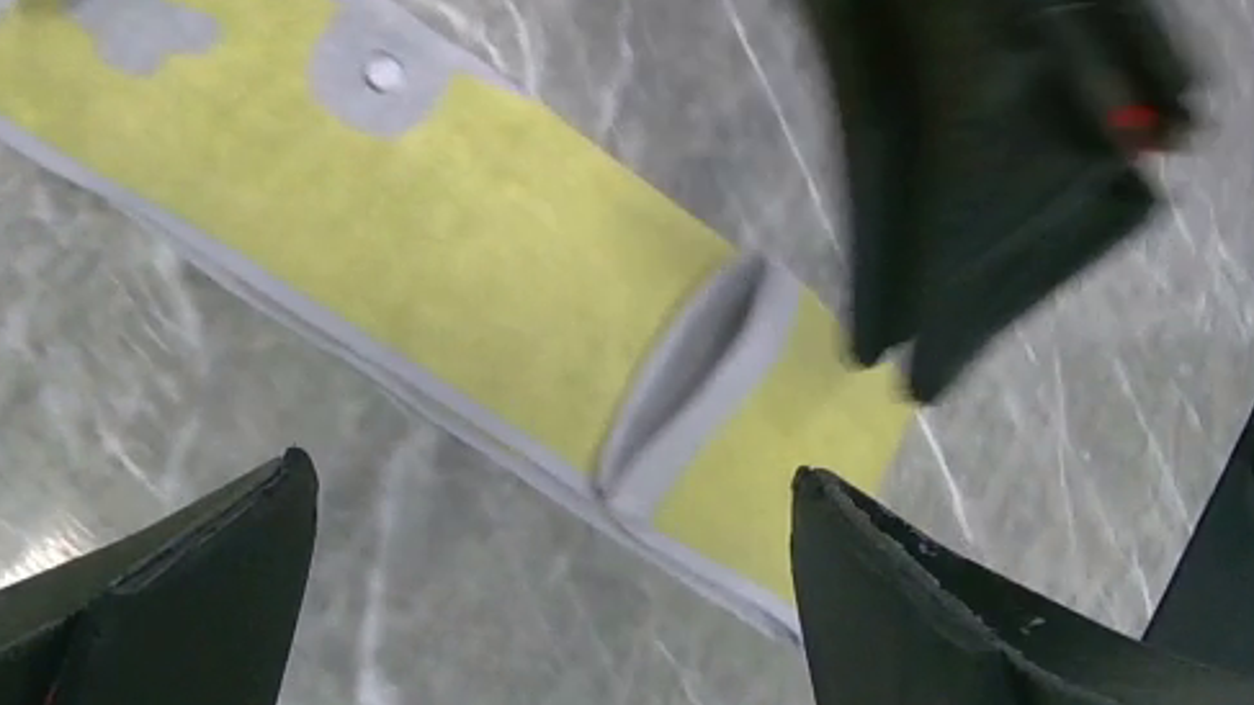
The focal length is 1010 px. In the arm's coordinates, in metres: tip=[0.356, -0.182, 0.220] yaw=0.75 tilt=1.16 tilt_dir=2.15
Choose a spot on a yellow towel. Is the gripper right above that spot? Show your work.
Yellow towel: at (137, 29)
Spot straight below the gripper: (346, 561)
Error right in the image ≈ -0.084 m
Error up in the image ≈ 0.175 m
Image right, in the arm's axes = (cos(yaw), sin(yaw)) = (cos(0.75), sin(0.75)) = (0.732, 0.682)
Image up, in the arm's axes = (-sin(yaw), cos(yaw)) = (-0.682, 0.732)
Move = error right × image right + error up × image up = -0.084 × (0.732, 0.682) + 0.175 × (-0.682, 0.732) = (-0.181, 0.071) m
Goal = tip + move = (0.356, -0.182) + (-0.181, 0.071) = (0.175, -0.111) m
Distance to move = √((-0.181)² + 0.071²) = 0.194 m
Lined up (within 0.02 m)? 0.194 ≥ 0.02, so no
